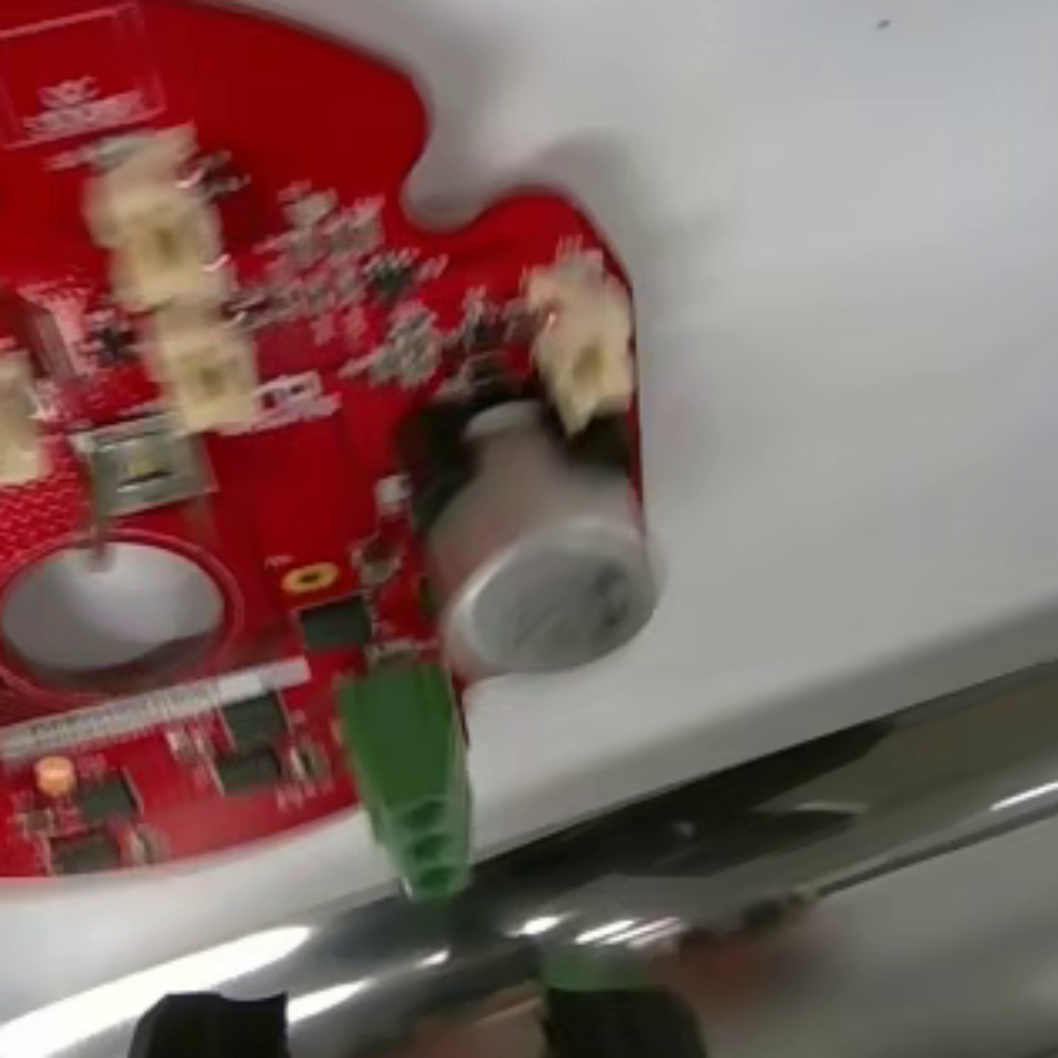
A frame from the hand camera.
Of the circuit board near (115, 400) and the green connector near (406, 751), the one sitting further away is the green connector.
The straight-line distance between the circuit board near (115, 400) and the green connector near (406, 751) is 41 millimeters.
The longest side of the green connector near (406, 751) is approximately 22 millimeters.
